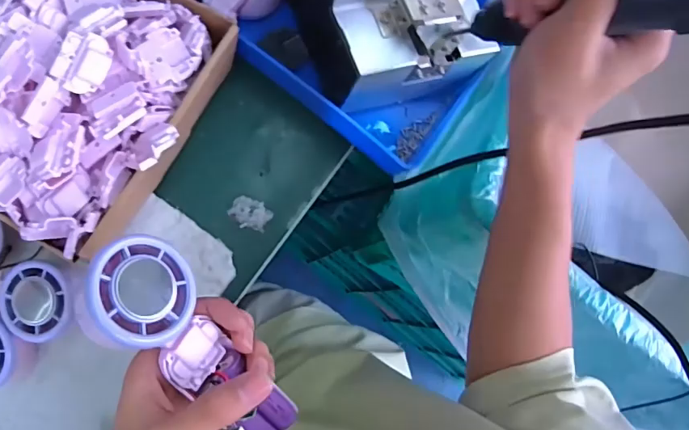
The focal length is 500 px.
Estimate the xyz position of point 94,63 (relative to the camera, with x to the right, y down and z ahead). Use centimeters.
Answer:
(-15.1, -9.6, 26.9)

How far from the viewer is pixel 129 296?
0.703 ft

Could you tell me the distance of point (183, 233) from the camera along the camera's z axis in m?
0.356

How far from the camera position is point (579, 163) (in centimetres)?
68.0

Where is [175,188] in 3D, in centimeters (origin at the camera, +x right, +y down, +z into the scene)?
(-12.8, -2.1, 36.5)

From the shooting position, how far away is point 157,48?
0.300m

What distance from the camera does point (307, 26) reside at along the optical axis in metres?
0.385

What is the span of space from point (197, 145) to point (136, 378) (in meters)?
0.198

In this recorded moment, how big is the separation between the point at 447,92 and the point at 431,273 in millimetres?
175

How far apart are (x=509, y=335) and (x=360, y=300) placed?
868 mm

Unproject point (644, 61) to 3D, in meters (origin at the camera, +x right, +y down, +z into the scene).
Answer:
(0.147, -0.073, 0.198)

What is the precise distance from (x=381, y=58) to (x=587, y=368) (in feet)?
1.081

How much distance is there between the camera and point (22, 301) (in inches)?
10.74

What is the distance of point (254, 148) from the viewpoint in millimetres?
389

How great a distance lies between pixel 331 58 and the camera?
1.190 feet

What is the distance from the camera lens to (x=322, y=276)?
111.9 centimetres
